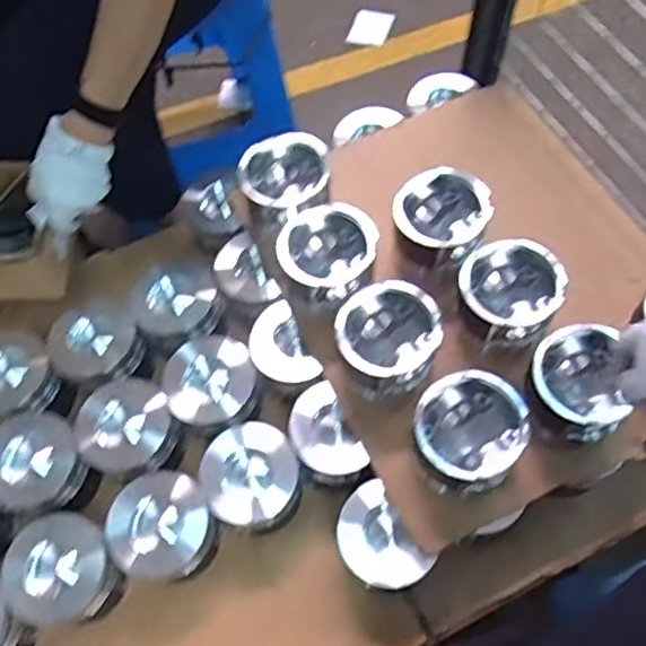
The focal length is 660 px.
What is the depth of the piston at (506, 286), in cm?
77.4
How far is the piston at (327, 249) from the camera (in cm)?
80.7
